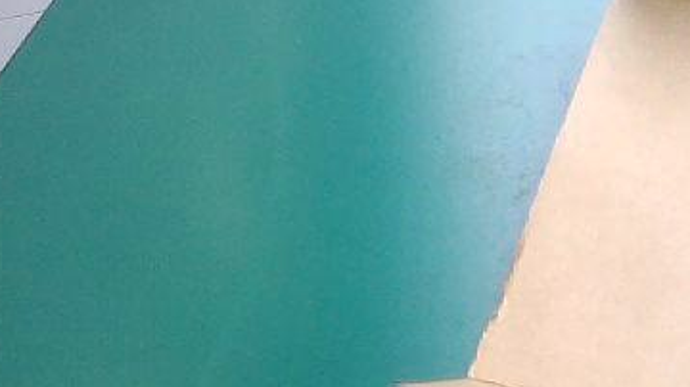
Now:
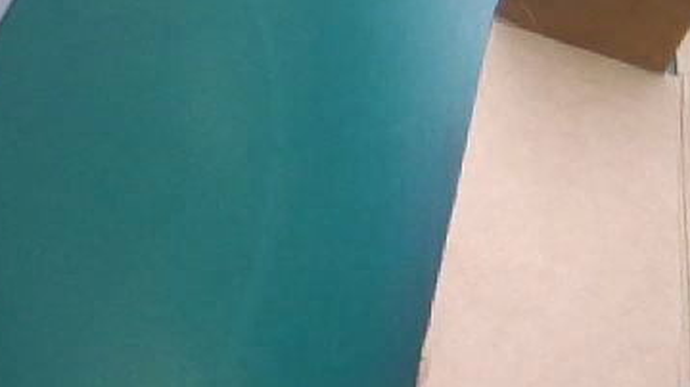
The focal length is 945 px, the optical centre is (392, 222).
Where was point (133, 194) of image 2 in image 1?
[131, 204]
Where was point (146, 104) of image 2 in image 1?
[150, 124]
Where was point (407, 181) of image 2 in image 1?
[406, 194]
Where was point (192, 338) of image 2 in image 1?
[182, 336]
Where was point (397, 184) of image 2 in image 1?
[396, 197]
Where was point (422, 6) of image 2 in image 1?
[426, 40]
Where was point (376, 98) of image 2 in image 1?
[378, 120]
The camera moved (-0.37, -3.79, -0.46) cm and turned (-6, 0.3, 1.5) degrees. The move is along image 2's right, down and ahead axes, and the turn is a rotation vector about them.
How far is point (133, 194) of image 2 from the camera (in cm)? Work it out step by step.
Same point in image 1: (131, 204)
Lens distortion: small
Without the rotation = (131, 204) rotated by (6, -0.3, -1.5) degrees = (122, 111)
Disparity in y = 111 - 194 = -83 px
Pixels from centre = 111 - 222 = -111 px
Depth = (focal length * move down - pixels from centre * move ahead) / disparity = (945 * (-3.79) - (-111) * (-0.46)) / (-83) = (-3581.55 - 51.06) / (-83) = -3632.61 / (-83) = 43.8 cm
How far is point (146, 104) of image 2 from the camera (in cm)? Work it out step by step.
Same point in image 1: (150, 124)
Lens distortion: small
Without the rotation = (150, 124) rotated by (6, -0.3, -1.5) degrees = (137, 29)
Disparity in y = 29 - 104 = -75 px
Pixels from centre = 29 - 222 = -193 px
Depth = (focal length * move down - pixels from centre * move ahead) / disparity = (945 * (-3.79) - (-193) * (-0.46)) / (-75) = (-3581.55 - 88.78) / (-75) = -3670.33 / (-75) = 48.9 cm
